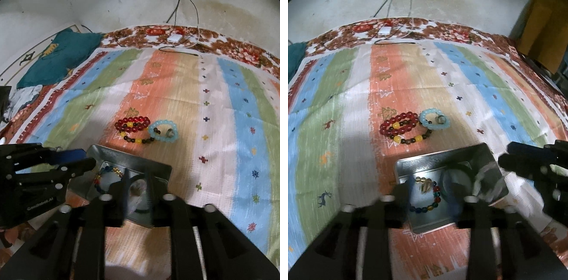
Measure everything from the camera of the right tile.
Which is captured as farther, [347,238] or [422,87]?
[422,87]

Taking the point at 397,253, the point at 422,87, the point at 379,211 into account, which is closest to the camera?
the point at 379,211

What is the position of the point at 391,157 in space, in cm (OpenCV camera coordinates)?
(-6.4, 2.9, 22.2)

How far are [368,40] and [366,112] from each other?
538mm

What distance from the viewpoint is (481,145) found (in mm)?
192

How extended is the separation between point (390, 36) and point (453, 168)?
0.74 metres

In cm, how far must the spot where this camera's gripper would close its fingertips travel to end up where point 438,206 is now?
9.3

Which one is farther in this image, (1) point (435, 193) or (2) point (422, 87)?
(2) point (422, 87)

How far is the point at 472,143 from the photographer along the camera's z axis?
265 millimetres

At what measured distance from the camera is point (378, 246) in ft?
0.13

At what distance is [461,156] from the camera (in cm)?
20.8

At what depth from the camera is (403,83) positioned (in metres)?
0.33

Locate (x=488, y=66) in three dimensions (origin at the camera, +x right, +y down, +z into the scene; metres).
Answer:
(0.291, -0.361, 0.526)

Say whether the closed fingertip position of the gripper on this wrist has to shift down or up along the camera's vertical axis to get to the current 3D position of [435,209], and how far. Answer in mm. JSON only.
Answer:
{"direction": "down", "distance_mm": 72}

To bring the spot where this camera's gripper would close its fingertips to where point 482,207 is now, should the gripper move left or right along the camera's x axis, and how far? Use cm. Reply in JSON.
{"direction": "right", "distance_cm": 3.1}

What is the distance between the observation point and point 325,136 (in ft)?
0.70

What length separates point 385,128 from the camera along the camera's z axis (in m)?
0.25

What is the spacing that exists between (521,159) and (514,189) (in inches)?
7.14

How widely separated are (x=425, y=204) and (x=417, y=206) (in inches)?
0.50

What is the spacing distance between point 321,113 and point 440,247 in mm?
359

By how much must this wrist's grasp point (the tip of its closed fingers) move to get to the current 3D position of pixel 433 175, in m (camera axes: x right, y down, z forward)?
(0.008, 0.023, 0.088)

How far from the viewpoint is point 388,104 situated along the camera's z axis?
286 millimetres

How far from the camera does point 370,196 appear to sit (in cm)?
17.9

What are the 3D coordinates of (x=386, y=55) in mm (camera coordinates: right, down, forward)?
(-156, -322, 410)

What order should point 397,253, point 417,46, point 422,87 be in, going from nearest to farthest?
point 397,253 → point 422,87 → point 417,46

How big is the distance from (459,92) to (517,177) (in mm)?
270
